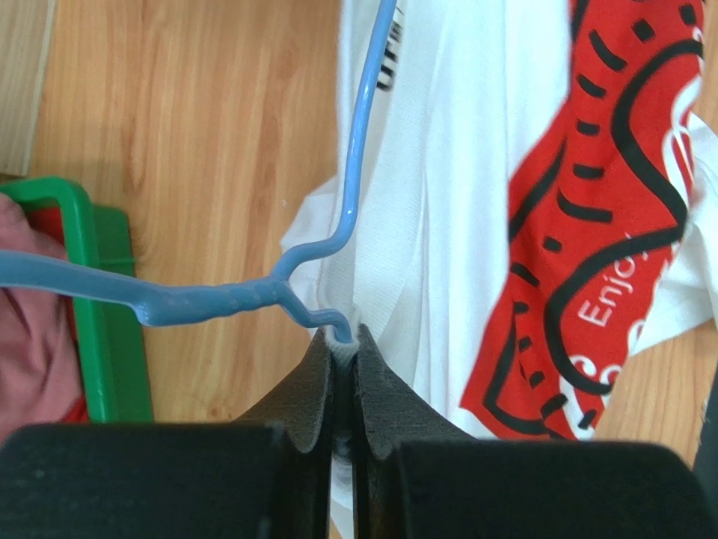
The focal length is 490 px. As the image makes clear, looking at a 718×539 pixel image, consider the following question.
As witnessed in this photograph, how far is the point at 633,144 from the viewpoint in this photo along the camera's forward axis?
218 millimetres

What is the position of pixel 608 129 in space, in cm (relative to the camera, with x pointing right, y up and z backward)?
(11.4, 6.4, -22.4)

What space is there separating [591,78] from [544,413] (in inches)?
6.27

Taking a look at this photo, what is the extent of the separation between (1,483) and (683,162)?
25.1cm

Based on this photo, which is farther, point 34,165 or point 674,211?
point 34,165

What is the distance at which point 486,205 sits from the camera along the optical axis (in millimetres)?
225

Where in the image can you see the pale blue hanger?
(200,302)

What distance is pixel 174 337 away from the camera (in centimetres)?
32.3

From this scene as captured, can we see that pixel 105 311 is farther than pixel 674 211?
Yes

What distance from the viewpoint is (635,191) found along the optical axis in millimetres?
216

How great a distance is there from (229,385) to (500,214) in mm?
203

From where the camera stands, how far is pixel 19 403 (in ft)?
0.820

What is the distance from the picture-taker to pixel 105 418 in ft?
0.869

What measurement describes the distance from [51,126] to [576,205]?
0.341 m

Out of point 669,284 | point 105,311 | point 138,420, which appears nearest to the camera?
point 669,284

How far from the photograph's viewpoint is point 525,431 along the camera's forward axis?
0.234 metres

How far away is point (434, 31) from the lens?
0.692 feet

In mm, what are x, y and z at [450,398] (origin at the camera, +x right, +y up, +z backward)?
(42, -60, -225)

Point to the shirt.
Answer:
(363, 147)
